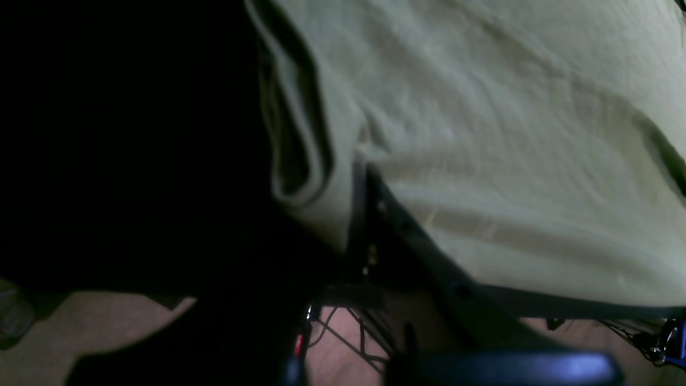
From the camera, how far is the point at (274, 92)? Round it.

4 in

Tell me if the point at (418, 252) is beyond 6 in from the camera.

no

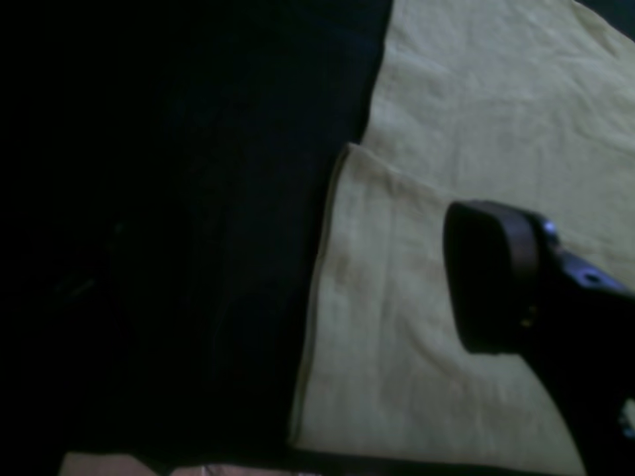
From the camera, how far is the point at (210, 330)? Round it.

7 in

Tell me if the point at (538, 444) is beyond 5 in from the camera.

yes

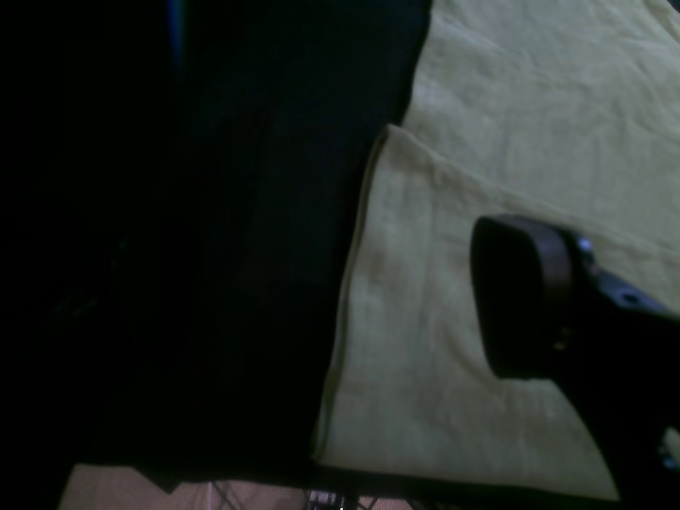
From the camera, how far is the point at (513, 423)? Round it.

7 in

Tell me if the point at (474, 89) is beyond 5 in from the camera.

yes

